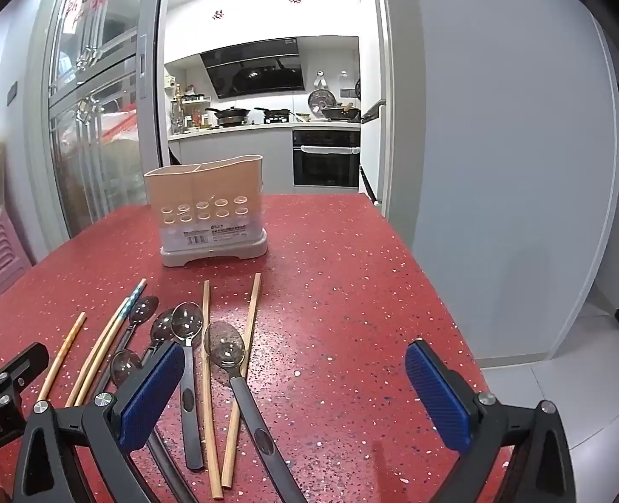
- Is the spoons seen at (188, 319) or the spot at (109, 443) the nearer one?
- Pretty sure it's the spot at (109, 443).
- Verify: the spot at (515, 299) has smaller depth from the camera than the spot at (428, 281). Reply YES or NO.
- NO
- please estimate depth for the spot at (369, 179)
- Roughly 0.878 metres from the viewpoint.
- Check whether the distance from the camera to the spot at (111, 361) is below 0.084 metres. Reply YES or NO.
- NO
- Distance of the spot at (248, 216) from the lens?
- Estimated at 0.319 metres.
